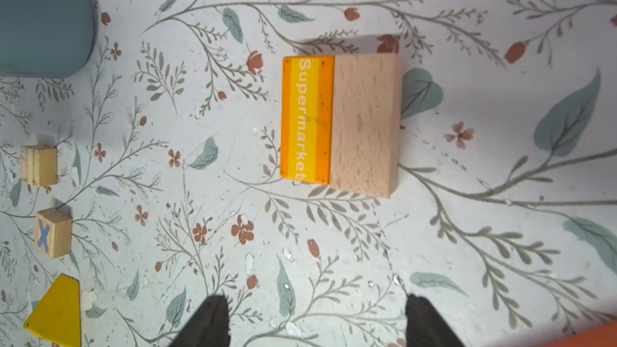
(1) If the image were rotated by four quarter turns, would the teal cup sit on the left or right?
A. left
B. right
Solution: A. left
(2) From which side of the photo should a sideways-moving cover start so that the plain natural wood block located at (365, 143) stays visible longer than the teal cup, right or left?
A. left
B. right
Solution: A. left
